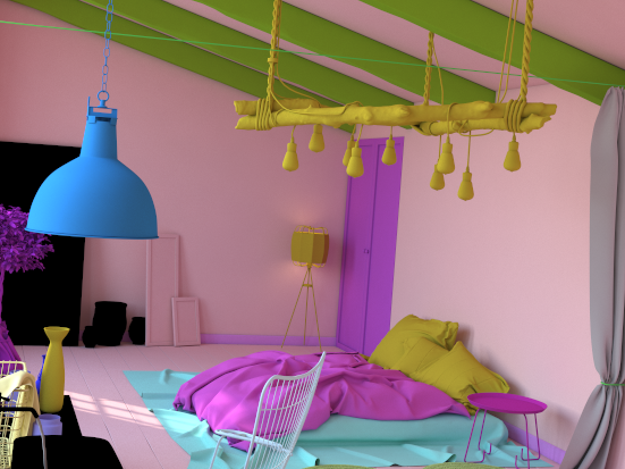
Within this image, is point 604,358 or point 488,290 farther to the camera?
point 488,290

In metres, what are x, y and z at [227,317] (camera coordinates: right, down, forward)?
(-1.02, 0.99, 12.16)

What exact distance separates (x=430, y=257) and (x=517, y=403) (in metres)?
2.65

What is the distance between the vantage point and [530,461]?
7.70m

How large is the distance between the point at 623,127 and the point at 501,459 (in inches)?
105

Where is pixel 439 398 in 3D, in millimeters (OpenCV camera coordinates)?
(1033, 1323, 8237)

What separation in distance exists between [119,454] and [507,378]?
3.33 m

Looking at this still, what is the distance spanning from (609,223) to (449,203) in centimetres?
303

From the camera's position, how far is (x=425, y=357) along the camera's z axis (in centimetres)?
889

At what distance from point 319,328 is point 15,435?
8.63m

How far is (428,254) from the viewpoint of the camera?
1016 centimetres

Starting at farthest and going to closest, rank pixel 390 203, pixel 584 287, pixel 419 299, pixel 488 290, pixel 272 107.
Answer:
pixel 390 203 → pixel 419 299 → pixel 488 290 → pixel 584 287 → pixel 272 107

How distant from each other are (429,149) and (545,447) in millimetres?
3518

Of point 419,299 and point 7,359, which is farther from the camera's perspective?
point 419,299

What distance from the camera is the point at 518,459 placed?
25.4 ft

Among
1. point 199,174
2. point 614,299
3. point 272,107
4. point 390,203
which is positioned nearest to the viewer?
point 272,107

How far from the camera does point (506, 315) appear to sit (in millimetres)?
8597

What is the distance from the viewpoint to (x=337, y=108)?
588 centimetres

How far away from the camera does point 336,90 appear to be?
10.4 m

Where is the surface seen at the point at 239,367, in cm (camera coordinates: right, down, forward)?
(-62, 113, 870)

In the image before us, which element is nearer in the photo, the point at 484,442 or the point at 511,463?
the point at 511,463

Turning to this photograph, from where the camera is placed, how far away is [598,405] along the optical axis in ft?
22.9

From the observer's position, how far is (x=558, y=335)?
25.6ft
